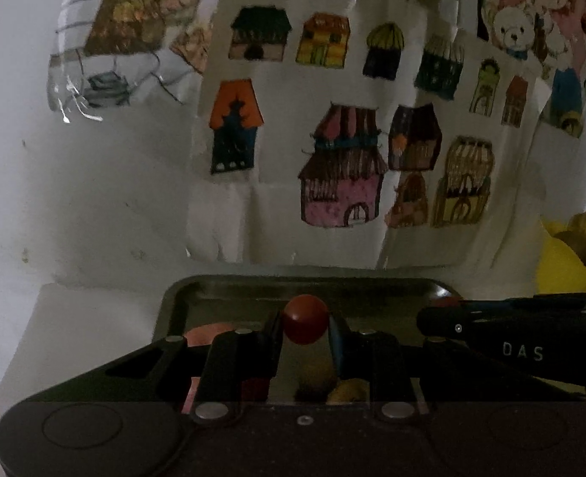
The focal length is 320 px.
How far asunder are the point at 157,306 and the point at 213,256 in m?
0.075

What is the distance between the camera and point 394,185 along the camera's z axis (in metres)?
0.286

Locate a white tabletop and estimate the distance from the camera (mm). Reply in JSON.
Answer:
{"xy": [90, 332], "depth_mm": 230}

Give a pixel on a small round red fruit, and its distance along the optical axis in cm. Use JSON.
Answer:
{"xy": [305, 318], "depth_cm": 15.0}

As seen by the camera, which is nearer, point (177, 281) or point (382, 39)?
point (382, 39)

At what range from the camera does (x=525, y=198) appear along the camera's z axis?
1.110 feet

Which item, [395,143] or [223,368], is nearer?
[223,368]

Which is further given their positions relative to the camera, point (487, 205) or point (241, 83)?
point (487, 205)

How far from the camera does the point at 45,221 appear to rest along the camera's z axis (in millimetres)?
251

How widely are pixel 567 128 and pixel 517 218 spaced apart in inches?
6.32

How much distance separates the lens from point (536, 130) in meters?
0.296

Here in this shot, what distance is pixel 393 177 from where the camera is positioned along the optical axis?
0.284 m

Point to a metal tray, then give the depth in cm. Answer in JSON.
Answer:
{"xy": [226, 290], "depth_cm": 30.1}

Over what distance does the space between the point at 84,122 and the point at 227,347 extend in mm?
248

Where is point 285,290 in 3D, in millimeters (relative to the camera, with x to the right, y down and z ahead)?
(-7, 51, 311)

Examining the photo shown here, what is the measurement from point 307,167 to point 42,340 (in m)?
0.287

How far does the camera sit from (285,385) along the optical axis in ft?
0.722

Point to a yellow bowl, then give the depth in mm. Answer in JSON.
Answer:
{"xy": [565, 264], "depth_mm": 268}

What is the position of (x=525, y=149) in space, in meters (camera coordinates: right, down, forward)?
(0.284, -0.111, 0.305)

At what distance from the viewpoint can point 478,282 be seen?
1.227 feet

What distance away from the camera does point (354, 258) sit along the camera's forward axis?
1.015 ft
